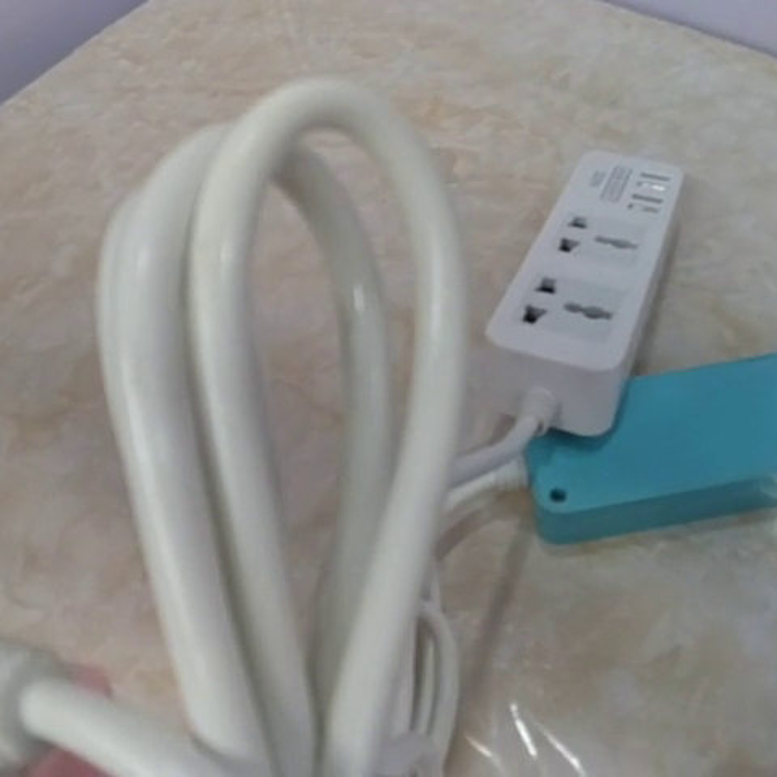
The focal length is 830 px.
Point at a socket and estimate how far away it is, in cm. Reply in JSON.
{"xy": [567, 324], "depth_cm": 28.2}
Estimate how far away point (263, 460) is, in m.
0.085
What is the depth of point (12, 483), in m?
0.383
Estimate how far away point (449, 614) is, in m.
0.296
